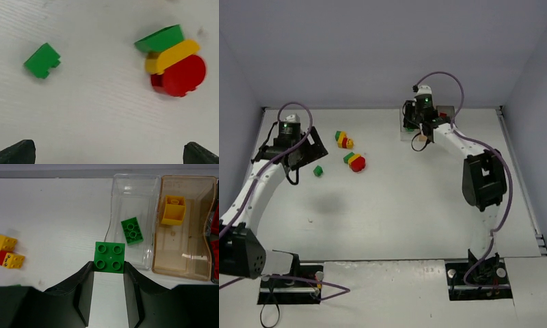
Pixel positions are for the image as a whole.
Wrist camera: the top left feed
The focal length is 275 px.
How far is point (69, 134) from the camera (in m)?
0.32
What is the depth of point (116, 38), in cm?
31.6
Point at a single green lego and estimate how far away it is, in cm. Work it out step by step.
Pixel: (41, 60)
Edge pixels: (31, 74), (55, 50)
Size in pixels = √((55 - 31)² + (74 - 50)²) = 34 px
Real size ≈ 3.2 cm
Depth = focal length · real size / size in pixels = 275 · 3.2 / 34 = 25.9 cm
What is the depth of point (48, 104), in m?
0.30
